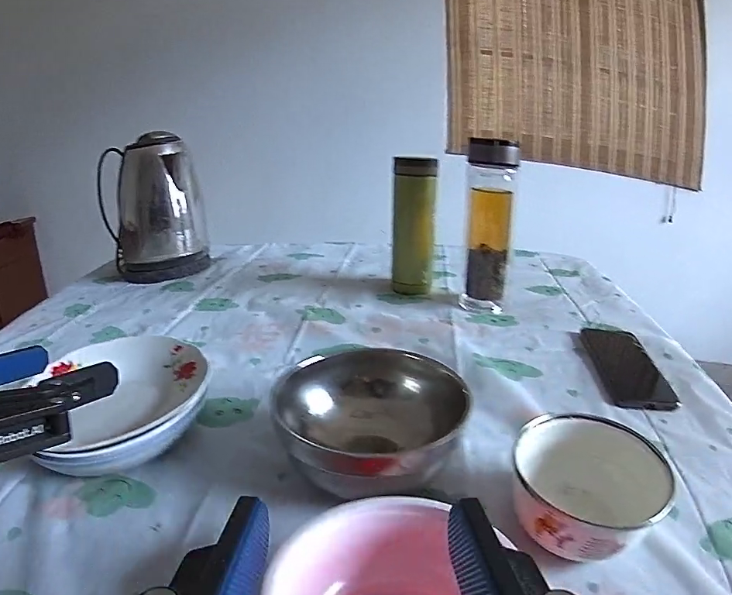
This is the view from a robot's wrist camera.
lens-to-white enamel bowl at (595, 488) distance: 0.3 m
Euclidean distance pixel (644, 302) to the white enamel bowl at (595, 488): 2.0 m
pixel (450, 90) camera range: 1.8 m
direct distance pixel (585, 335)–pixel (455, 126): 1.5 m
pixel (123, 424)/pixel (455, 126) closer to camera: Pixel (123, 424)
